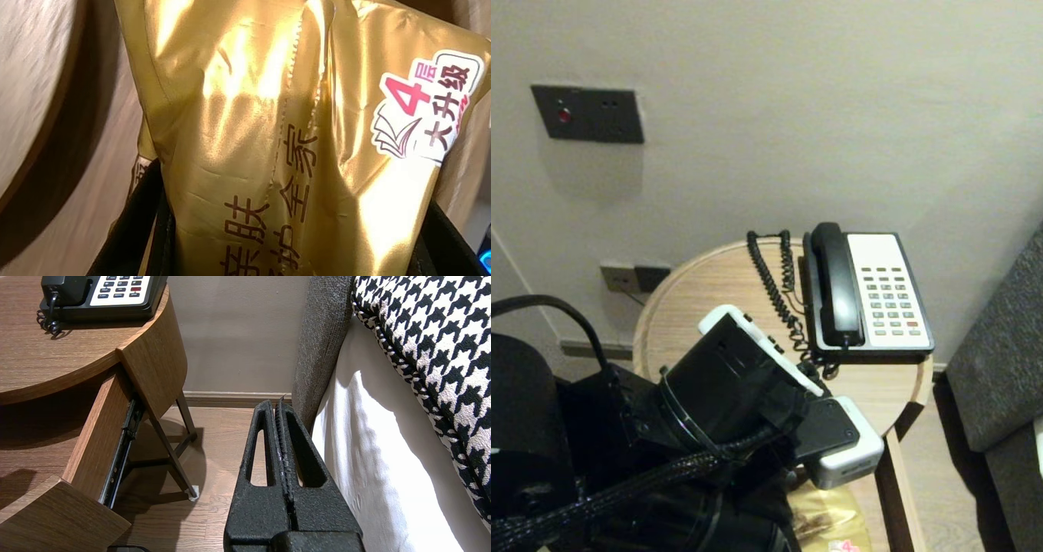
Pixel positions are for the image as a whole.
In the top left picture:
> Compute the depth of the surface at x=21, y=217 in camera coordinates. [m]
That's 0.268m.
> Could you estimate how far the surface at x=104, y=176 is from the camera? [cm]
The surface at x=104, y=176 sits about 27.3cm away.
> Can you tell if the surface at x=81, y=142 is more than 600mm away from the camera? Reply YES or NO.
NO
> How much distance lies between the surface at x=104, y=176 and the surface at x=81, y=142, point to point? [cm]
About 2.4cm apart.
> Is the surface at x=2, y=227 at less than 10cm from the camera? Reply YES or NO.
NO
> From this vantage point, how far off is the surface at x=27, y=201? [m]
It's 0.268m away.
